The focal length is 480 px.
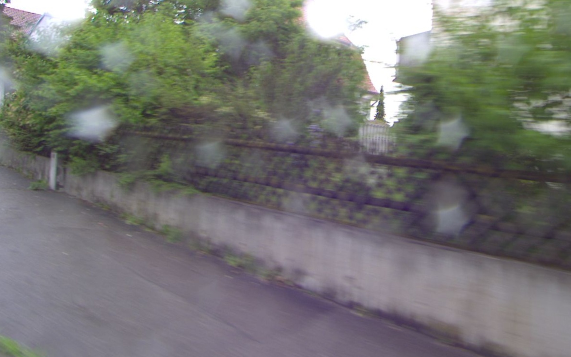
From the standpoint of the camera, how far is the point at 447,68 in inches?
178

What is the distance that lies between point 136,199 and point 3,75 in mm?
8901

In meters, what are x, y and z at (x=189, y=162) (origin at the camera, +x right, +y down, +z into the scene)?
(-1.30, -0.21, 6.57)

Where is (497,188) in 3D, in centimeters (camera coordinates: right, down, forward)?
(193, 9, 419)

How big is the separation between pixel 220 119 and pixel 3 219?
3.24 m

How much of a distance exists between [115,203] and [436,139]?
534cm

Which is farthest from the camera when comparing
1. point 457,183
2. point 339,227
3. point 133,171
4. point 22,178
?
point 22,178

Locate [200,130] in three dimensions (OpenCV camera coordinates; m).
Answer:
(-1.29, -0.71, 7.36)

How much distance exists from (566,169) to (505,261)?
859mm

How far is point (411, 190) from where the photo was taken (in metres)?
4.51

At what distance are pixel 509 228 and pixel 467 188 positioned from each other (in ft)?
2.51

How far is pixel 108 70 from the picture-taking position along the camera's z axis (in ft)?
28.3

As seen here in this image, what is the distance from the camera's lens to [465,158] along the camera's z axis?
435 centimetres

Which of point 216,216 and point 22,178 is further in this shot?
point 22,178

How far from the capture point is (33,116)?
9636 millimetres

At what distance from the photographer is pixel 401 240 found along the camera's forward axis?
14.0 feet

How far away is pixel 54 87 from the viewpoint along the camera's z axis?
9.75 m

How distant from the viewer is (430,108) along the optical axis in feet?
14.7

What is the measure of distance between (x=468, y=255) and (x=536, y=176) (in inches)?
31.6

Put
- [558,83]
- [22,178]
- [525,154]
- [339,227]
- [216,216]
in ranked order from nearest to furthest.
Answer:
1. [558,83]
2. [525,154]
3. [339,227]
4. [216,216]
5. [22,178]

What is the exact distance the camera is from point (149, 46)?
9250 millimetres

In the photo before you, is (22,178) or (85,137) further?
(22,178)

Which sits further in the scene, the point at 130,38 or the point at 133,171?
the point at 130,38
